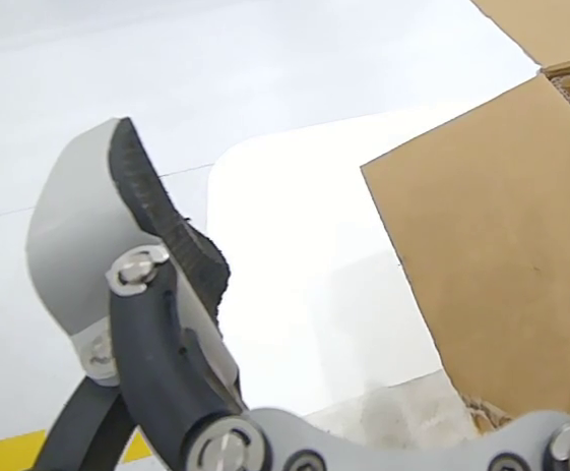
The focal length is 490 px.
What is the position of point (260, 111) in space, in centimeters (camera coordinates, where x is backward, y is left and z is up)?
(-150.7, 7.9, 37.4)

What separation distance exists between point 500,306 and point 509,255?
0.92 inches

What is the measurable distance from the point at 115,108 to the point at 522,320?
164.7 centimetres

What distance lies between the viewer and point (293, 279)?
41.3cm

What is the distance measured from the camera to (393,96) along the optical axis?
1433 millimetres

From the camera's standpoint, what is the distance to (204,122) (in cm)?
152.4

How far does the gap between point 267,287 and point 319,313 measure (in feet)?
0.159

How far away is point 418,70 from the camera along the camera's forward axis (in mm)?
1478

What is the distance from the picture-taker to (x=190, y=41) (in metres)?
1.806

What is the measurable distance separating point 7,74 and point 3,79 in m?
0.025

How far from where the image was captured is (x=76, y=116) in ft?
5.480

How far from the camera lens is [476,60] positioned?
1.458 metres

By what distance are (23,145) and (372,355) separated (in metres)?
1.574

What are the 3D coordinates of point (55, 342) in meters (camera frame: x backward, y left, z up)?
(-1.257, 0.495, -0.225)

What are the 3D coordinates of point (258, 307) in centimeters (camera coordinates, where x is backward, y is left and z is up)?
(-40.6, 1.9, -5.4)

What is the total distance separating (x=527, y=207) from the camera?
215 mm

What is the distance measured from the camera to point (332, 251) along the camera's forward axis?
0.418 meters
